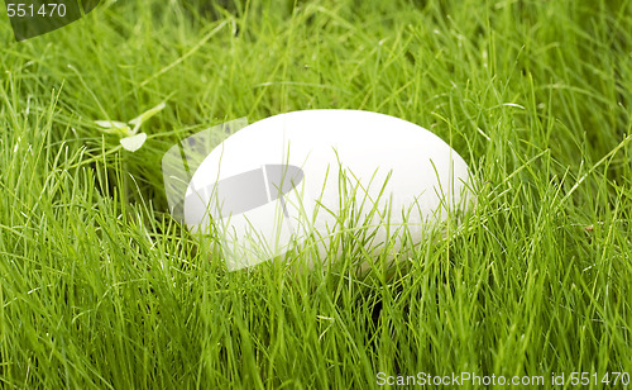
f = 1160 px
- How long is the white egg physically, in cm? No need to be exact.
- About 6 cm
